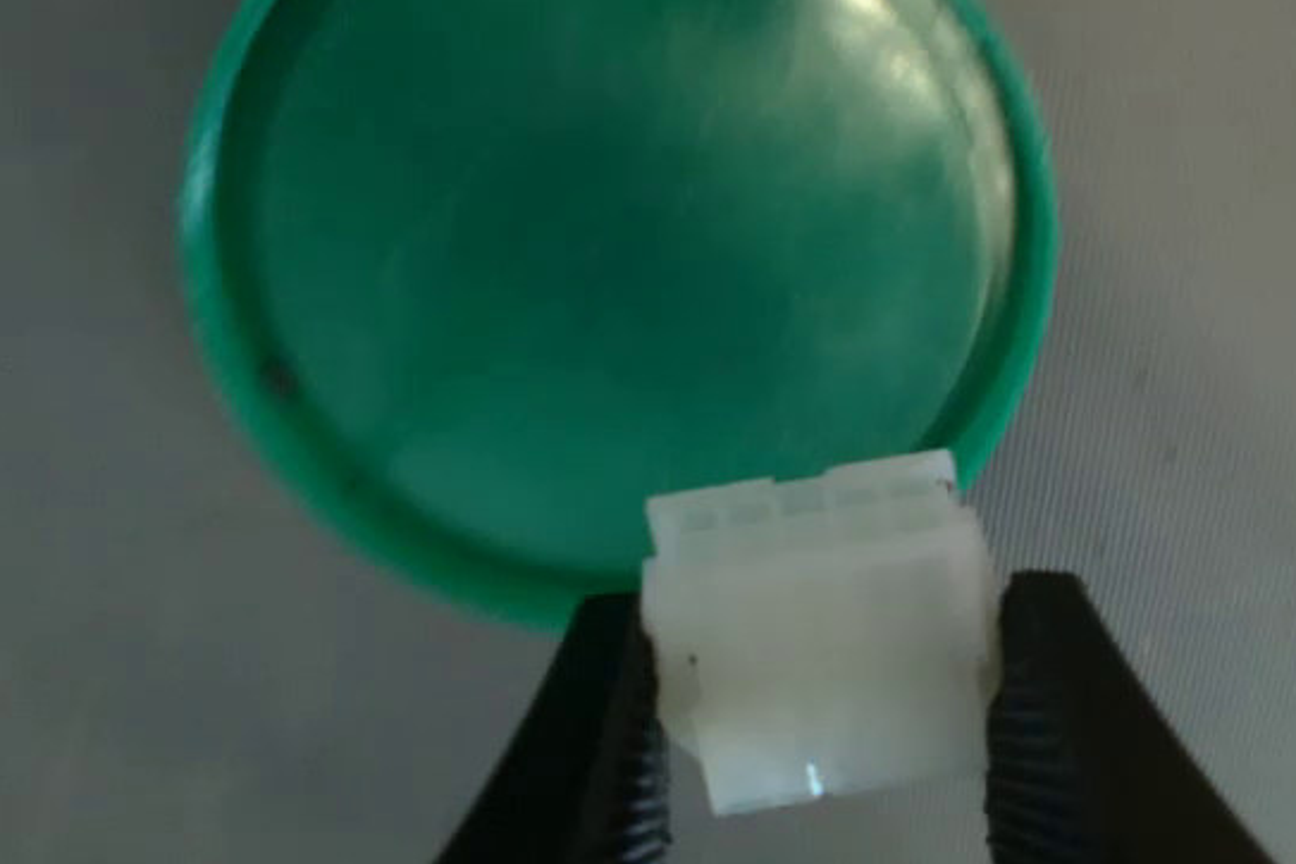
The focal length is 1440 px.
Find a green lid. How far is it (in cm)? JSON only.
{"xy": [616, 204], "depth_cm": 15.7}
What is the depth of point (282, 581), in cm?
17.1
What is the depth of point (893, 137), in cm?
15.6
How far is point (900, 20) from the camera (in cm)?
15.2
